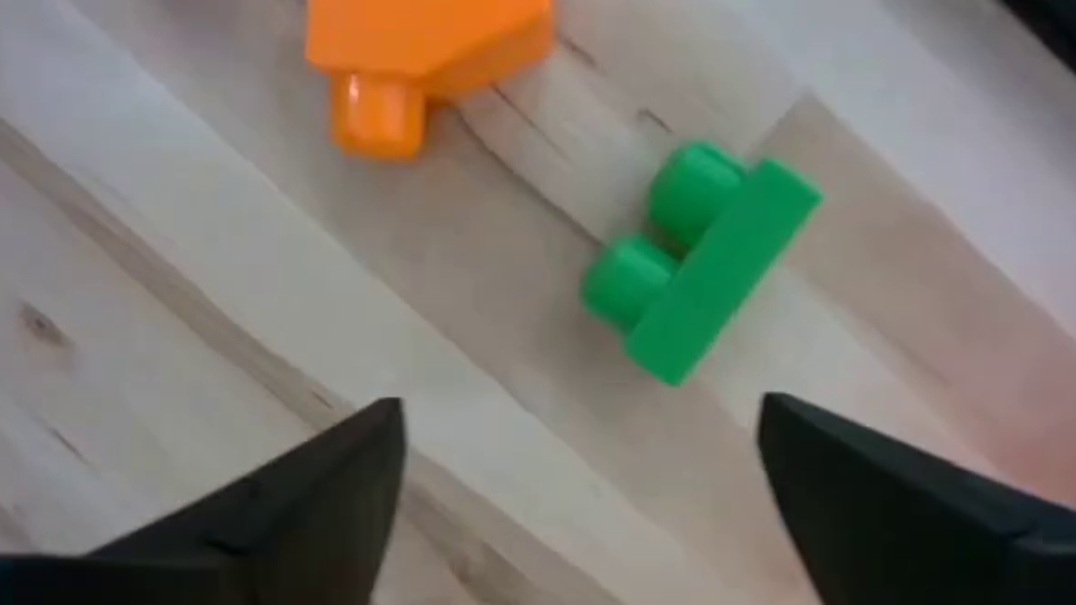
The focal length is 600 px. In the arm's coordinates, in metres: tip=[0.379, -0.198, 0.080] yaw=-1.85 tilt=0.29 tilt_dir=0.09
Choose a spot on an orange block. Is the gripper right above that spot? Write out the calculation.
Orange block: at (405, 52)
Where the gripper would land: (600, 360)
Offset right in the image ~ -0.051 m
Offset up in the image ~ 0.085 m
Image right, in the arm's axes = (cos(yaw), sin(yaw)) = (cos(-1.85), sin(-1.85)) = (-0.276, -0.961)
Image up, in the arm's axes = (-sin(yaw), cos(yaw)) = (0.961, -0.276)
Move = offset right * image right + offset up * image up = -0.051 * (-0.276, -0.961) + 0.085 * (0.961, -0.276) = (0.096, 0.026) m
Goal = tip + move = (0.379, -0.198) + (0.096, 0.026) = (0.475, -0.172) m
Distance to move = sqrt(0.096**2 + 0.026**2) = 0.099 m
Lined up (within 0.02 m)? 0.099 >= 0.02, so no
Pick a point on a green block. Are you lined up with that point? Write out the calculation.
Green block: at (732, 212)
Where the gripper would land: (600, 360)
Offset right in the image ~ 0.034 m
Offset up in the image ~ 0.044 m
Image right, in the arm's axes = (cos(yaw), sin(yaw)) = (cos(-1.85), sin(-1.85)) = (-0.276, -0.961)
Image up, in the arm's axes = (-sin(yaw), cos(yaw)) = (0.961, -0.276)
Move = offset right * image right + offset up * image up = 0.034 * (-0.276, -0.961) + 0.044 * (0.961, -0.276) = (0.033, -0.045) m
Goal = tip + move = (0.379, -0.198) + (0.033, -0.045) = (0.412, -0.243) m
Distance to move = sqrt(0.033**2 + (-0.045)**2) = 0.056 m
Lined up (within 0.02 m)? 0.056 >= 0.02, so no
